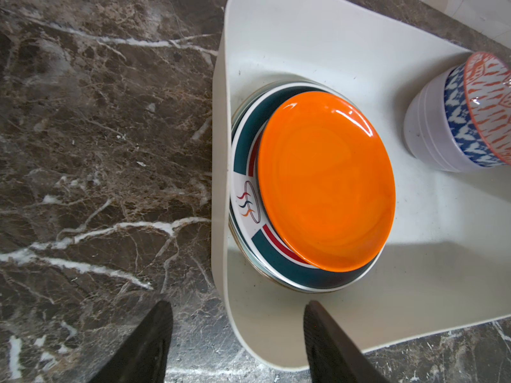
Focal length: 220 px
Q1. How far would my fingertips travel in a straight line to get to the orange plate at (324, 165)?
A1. The distance from the fingertips to the orange plate is 0.162 m.

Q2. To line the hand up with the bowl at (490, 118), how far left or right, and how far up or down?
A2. The gripper is lined up with the bowl at (490, 118) once it moves 0.309 m right and 0.045 m up.

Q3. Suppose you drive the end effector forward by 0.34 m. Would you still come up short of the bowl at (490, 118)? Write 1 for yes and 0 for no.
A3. 0

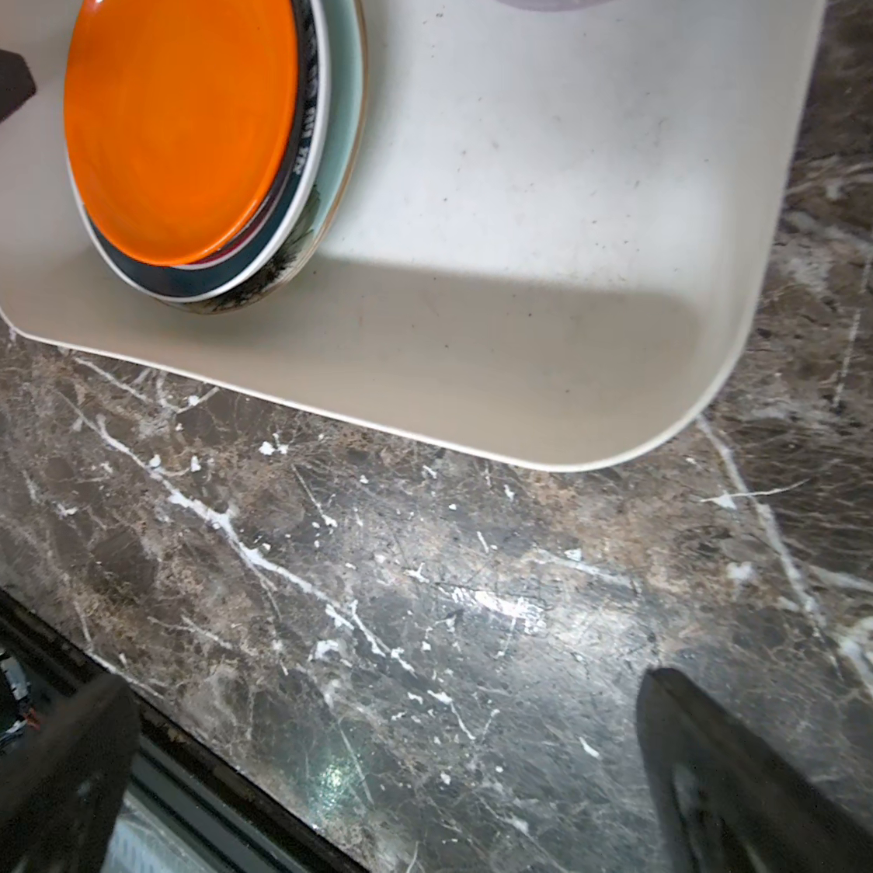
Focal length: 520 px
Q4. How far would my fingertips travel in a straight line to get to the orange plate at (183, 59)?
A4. The distance from the fingertips to the orange plate is 0.289 m.

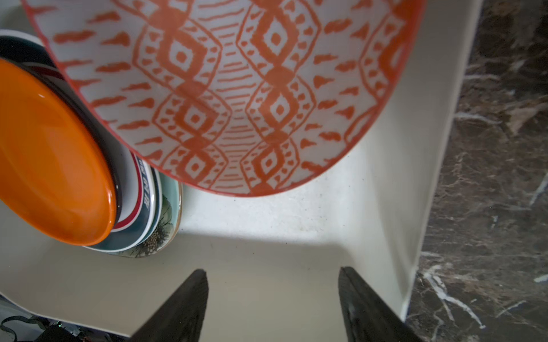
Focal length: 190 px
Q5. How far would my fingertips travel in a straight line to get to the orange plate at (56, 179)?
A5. The distance from the fingertips to the orange plate is 0.216 m.

